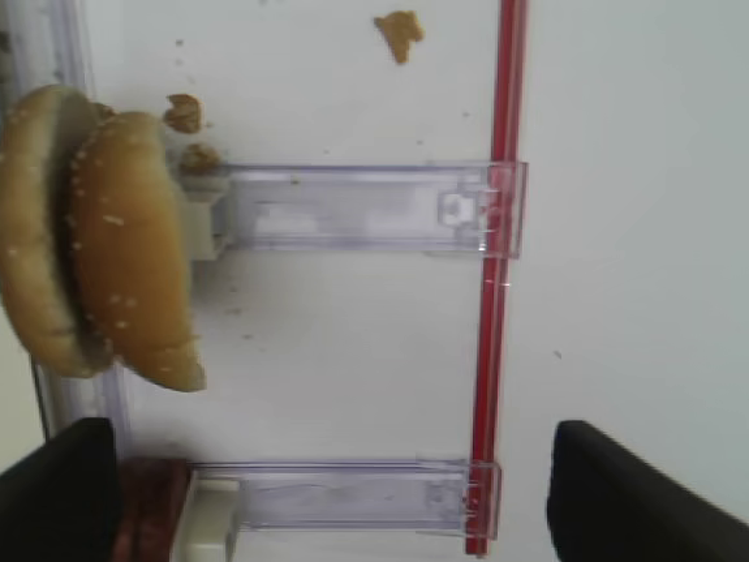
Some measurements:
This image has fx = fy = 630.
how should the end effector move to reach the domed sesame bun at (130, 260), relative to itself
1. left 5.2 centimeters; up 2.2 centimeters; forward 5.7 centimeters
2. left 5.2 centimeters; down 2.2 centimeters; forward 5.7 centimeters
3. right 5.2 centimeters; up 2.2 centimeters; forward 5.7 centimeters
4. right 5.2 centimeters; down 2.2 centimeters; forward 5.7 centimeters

1. left 5.2 centimeters; up 2.2 centimeters; forward 5.7 centimeters

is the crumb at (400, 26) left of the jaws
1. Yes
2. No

2. No

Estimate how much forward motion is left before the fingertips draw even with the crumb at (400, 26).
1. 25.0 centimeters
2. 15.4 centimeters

2. 15.4 centimeters

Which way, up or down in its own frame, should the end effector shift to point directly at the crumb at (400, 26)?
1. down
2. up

2. up

